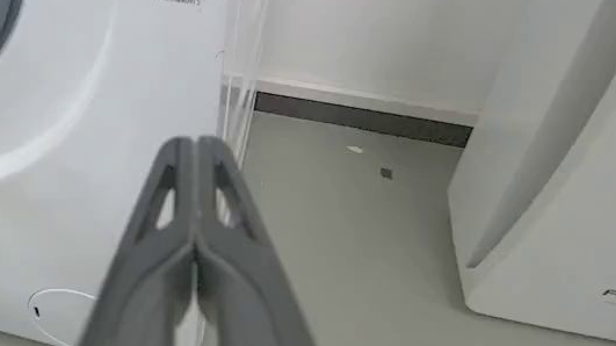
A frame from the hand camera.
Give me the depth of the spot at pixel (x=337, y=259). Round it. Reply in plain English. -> The distance between the lens and the spot at pixel (x=337, y=259) is 79 cm.
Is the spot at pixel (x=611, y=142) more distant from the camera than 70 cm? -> nope
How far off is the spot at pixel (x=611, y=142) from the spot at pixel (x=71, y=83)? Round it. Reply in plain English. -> The spot at pixel (x=611, y=142) lies at a distance from the spot at pixel (x=71, y=83) of about 46 cm.
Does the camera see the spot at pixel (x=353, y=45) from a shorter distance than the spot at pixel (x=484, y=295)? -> nope
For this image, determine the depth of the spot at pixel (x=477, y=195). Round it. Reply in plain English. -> From where the picture was taken, the spot at pixel (x=477, y=195) is about 76 cm away.
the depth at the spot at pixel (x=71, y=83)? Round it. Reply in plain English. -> Along the camera's viewing axis, the spot at pixel (x=71, y=83) is 38 cm out.
